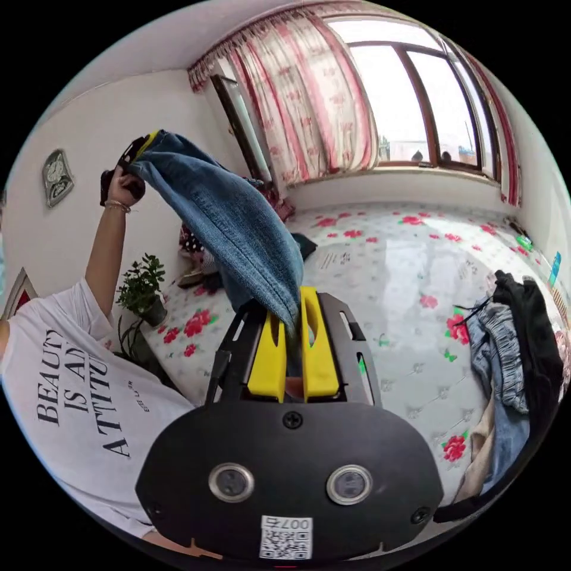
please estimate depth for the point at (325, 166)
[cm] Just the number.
197.2
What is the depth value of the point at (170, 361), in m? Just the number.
1.024
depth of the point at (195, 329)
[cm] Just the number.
121.7
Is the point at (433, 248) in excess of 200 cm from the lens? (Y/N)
N
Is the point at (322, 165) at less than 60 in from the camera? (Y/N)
N
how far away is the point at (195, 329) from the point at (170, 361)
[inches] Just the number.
13.0
